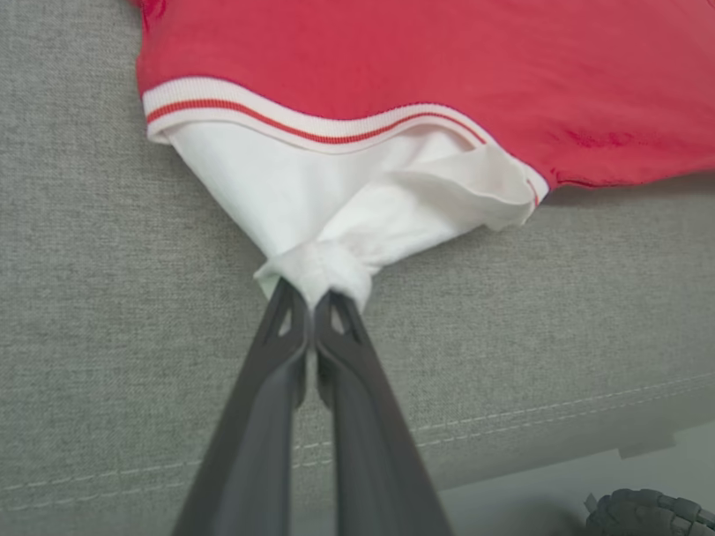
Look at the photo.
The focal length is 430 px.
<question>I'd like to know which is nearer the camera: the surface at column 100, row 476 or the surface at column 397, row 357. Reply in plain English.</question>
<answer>Checking the surface at column 100, row 476 against the surface at column 397, row 357, the one with less depth is the surface at column 100, row 476.</answer>
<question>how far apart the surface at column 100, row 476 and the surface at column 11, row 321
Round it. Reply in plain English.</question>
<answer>The 3D distance between the surface at column 100, row 476 and the surface at column 11, row 321 comes to 2 inches.</answer>
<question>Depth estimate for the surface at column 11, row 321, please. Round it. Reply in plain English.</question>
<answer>The picture puts the surface at column 11, row 321 at a depth of 5 inches.</answer>
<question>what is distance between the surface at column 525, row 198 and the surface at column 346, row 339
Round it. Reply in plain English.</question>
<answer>Straight-line distance, the surface at column 525, row 198 to the surface at column 346, row 339: 4 inches.</answer>
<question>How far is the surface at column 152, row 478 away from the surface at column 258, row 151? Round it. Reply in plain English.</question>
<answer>As the crow flies, the surface at column 152, row 478 to the surface at column 258, row 151 is 4 inches.</answer>
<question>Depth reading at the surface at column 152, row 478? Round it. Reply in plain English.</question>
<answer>Relative to the camera, the surface at column 152, row 478 sits at a depth of 5 inches.</answer>
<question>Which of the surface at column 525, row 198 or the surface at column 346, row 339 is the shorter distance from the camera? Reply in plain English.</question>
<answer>Comparing the surface at column 525, row 198 with the surface at column 346, row 339, the nearer to the camera is the surface at column 346, row 339.</answer>
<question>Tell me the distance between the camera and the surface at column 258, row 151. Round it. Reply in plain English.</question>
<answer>In camera coordinates, the surface at column 258, row 151 has a depth of 6 inches.</answer>
